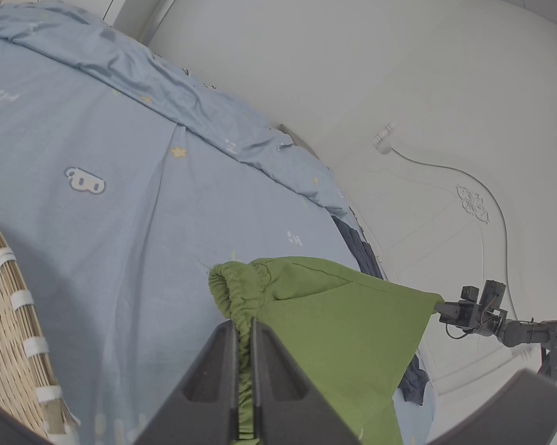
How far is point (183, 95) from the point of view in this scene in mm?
401

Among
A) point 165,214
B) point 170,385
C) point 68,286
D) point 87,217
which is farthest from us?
point 165,214

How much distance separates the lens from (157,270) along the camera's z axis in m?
0.183

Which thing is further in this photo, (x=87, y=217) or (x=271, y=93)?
(x=271, y=93)

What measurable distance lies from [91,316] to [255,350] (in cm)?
14.7

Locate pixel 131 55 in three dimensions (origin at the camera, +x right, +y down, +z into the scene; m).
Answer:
(-0.340, -0.414, 0.318)

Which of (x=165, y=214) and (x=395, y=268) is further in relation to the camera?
(x=395, y=268)

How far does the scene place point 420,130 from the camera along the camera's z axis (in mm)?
1057

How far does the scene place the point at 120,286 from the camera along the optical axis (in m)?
0.143

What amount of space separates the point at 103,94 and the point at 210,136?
0.256m

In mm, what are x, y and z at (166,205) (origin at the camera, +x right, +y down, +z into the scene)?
(-148, -23, 243)

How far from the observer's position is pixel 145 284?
0.164 m

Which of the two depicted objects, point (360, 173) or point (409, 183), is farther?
point (360, 173)

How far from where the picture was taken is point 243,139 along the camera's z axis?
0.515m

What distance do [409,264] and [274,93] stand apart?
1.398 meters

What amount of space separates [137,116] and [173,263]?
31.0 centimetres

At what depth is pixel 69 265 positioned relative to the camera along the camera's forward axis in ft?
0.375

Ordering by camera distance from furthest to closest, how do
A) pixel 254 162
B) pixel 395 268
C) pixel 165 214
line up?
pixel 395 268 > pixel 254 162 > pixel 165 214

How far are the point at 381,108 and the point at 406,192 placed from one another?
73.2 cm

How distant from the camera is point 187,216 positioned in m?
0.261

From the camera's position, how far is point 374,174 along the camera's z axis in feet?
3.962

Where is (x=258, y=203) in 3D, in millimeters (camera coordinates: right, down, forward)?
(-43, -41, 437)

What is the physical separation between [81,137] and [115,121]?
0.288ft
